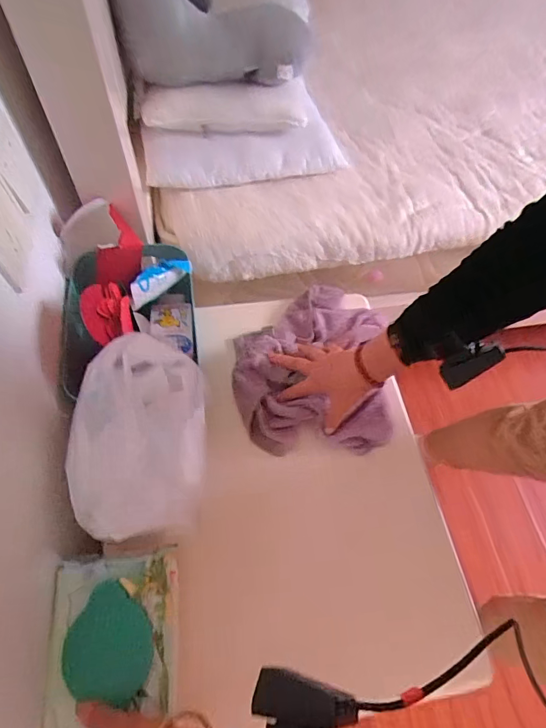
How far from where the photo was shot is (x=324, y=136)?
0.761 m

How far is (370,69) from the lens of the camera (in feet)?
3.594

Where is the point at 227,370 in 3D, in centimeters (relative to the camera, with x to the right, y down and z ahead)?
(-6.9, 0.9, 63.3)

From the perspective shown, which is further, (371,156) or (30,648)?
(371,156)

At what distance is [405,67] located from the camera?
3.303ft

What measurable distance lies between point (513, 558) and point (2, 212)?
1.030 meters

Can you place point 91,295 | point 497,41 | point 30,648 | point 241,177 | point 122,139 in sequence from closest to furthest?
point 91,295 → point 30,648 → point 122,139 → point 241,177 → point 497,41

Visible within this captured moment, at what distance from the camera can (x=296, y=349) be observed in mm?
617

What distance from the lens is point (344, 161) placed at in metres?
0.794

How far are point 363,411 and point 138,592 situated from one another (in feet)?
1.115

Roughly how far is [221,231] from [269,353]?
23.0cm

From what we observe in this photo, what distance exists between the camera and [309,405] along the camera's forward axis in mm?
562

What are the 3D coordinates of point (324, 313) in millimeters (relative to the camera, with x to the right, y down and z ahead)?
(82, -81, 670)

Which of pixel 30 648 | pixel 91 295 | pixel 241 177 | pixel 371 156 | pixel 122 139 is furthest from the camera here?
pixel 371 156

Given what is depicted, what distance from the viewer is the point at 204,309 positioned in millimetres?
663

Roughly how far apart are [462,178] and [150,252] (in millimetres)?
656

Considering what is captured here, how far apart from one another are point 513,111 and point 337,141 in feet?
2.261

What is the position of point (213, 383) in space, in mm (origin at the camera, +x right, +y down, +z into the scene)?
(-90, 29, 625)

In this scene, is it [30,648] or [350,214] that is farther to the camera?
[350,214]

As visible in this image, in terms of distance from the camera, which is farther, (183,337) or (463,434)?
(463,434)

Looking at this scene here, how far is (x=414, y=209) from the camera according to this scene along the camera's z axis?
2.614 ft

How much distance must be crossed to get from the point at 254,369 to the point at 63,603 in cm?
34.2

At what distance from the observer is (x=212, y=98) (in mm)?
669
